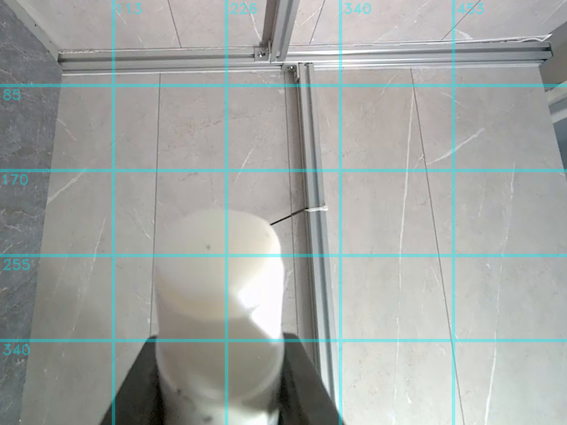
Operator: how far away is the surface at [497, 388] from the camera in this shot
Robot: roughly 0.728 metres
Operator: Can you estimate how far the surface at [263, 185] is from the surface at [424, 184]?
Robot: roughly 0.295 metres
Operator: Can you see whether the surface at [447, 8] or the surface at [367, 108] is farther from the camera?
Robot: the surface at [367, 108]
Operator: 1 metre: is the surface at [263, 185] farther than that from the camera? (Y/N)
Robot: N
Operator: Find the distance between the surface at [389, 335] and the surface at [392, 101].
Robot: roughly 0.399 metres
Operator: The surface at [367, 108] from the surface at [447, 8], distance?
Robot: roughly 0.205 metres
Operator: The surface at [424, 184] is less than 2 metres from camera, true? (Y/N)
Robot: Y
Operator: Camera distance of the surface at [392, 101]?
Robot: roughly 0.770 metres
